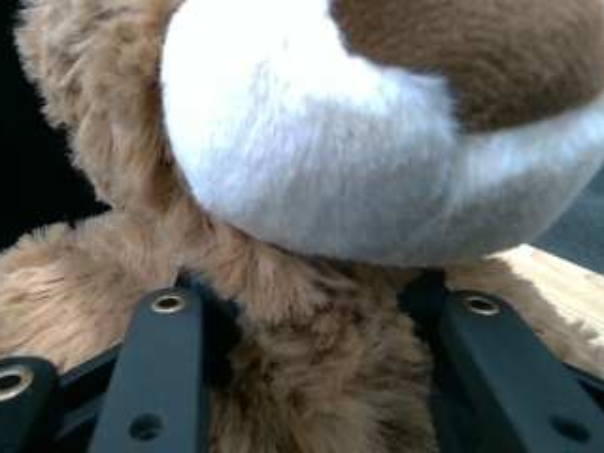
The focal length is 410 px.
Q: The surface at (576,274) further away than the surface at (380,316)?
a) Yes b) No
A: a)
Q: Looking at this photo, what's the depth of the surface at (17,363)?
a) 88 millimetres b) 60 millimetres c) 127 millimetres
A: b)
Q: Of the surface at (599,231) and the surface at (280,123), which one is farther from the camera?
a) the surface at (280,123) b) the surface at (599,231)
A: b)
